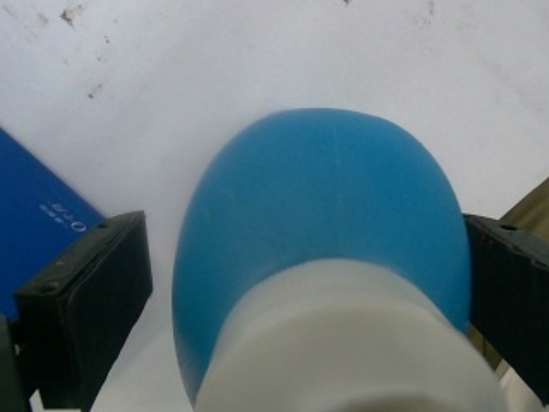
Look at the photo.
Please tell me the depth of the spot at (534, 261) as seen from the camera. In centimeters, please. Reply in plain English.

In this image, the depth of the spot at (534, 261) is roughly 7.5 cm.

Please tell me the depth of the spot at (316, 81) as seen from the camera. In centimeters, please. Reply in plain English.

In this image, the depth of the spot at (316, 81) is roughly 21.6 cm.

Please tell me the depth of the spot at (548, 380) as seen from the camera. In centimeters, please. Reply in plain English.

In this image, the depth of the spot at (548, 380) is roughly 7.1 cm.

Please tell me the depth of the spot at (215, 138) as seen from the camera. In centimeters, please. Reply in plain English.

In this image, the depth of the spot at (215, 138) is roughly 22.1 cm.

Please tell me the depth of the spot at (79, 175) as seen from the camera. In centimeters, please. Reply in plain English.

In this image, the depth of the spot at (79, 175) is roughly 22.4 cm.

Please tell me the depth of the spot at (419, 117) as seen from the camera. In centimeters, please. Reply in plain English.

In this image, the depth of the spot at (419, 117) is roughly 22.1 cm.

